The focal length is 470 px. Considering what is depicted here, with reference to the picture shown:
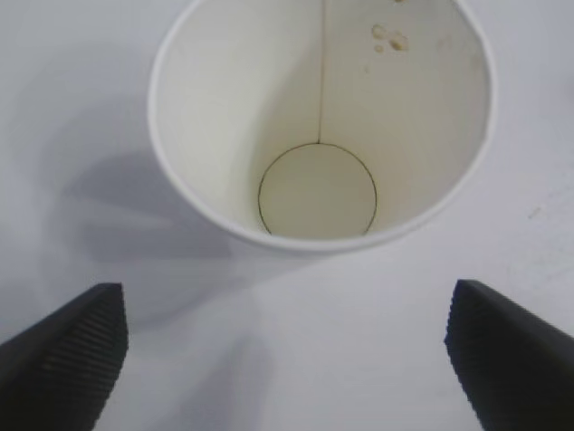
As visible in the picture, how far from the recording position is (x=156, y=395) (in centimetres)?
24.2

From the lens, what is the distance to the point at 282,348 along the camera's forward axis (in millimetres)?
244

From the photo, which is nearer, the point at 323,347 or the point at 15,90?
the point at 323,347

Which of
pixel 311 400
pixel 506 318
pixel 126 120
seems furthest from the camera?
pixel 126 120

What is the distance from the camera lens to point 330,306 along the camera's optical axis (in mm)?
248

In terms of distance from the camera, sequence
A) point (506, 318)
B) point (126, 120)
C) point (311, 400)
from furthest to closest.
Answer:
point (126, 120), point (311, 400), point (506, 318)

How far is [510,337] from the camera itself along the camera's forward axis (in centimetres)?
9.5

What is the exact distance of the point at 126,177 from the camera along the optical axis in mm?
283

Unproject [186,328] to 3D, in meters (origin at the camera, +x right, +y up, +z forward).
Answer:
(-0.054, -0.060, 0.251)

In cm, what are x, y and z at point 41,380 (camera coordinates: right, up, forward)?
(-4.4, -2.9, 8.5)

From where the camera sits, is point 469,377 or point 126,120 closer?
point 469,377

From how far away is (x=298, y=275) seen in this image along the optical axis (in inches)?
10.01

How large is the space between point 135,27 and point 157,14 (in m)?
0.02

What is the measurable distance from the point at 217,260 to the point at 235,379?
0.06 metres

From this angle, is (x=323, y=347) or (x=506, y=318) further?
(x=323, y=347)

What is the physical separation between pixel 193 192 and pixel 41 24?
27.0 centimetres

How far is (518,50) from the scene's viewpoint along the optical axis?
0.28 m

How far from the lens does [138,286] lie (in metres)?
0.26

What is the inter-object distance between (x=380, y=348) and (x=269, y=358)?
0.06 metres

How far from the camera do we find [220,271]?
0.26 m

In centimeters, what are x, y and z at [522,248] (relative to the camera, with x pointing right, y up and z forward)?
(12.5, -1.7, 24.9)

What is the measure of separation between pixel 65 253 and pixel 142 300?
5.5cm

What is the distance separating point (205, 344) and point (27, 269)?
11.3 cm
